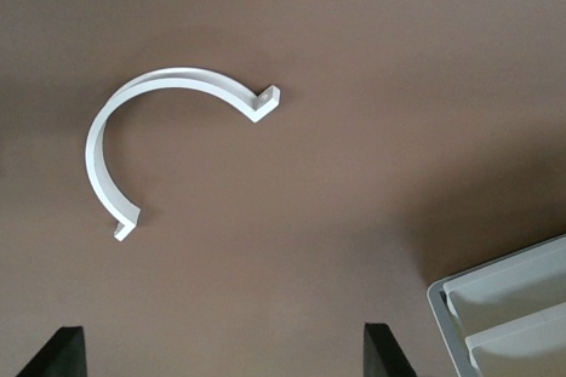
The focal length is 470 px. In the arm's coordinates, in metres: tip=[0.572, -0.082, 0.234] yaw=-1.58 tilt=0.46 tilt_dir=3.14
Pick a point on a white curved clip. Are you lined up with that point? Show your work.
White curved clip: pixel (97, 144)
Spot straight below the gripper: (241, 76)
Error right in the picture: about -0.120 m
Error up in the picture: about -0.053 m
Picture right, in the arm's axes = (cos(yaw), sin(yaw)) = (cos(-1.58), sin(-1.58)) = (-0.009, -1.000)
Picture up, in the arm's axes = (-sin(yaw), cos(yaw)) = (1.000, -0.009)
Move = error right * picture right + error up * picture up = -0.120 * (-0.009, -1.000) + (-0.053) * (1.000, -0.009) = (-0.052, 0.120) m
Goal = tip + move = (0.572, -0.082) + (-0.052, 0.120) = (0.520, 0.038) m
Length of the move = sqrt((-0.052)^2 + 0.120^2) = 0.131 m
Lined up (within 0.02 m)? 0.131 >= 0.02, so no
